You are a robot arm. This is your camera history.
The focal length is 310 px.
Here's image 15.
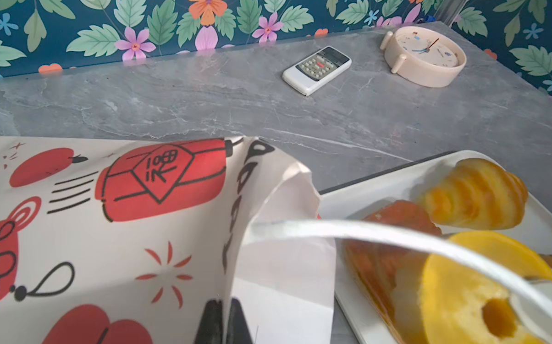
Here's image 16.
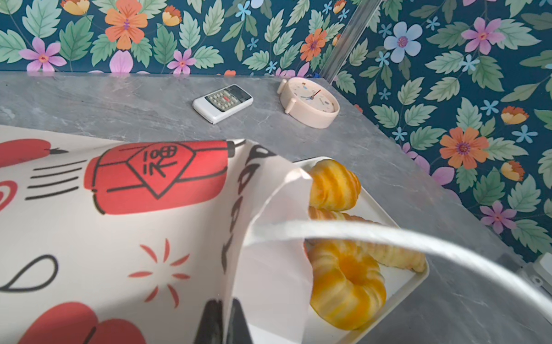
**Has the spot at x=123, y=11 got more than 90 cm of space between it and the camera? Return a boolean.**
False

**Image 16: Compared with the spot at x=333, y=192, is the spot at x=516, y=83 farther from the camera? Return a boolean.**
True

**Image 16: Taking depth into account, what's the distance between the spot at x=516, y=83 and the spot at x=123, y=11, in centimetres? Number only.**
74.5

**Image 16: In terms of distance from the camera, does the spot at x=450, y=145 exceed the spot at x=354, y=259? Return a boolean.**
True

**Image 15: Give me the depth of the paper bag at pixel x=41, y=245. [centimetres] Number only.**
13.7

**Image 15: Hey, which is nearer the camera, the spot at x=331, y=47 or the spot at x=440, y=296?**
spot at x=440, y=296

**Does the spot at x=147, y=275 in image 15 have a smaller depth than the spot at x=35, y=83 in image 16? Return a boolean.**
True

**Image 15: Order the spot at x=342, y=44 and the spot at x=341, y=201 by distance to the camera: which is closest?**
spot at x=341, y=201

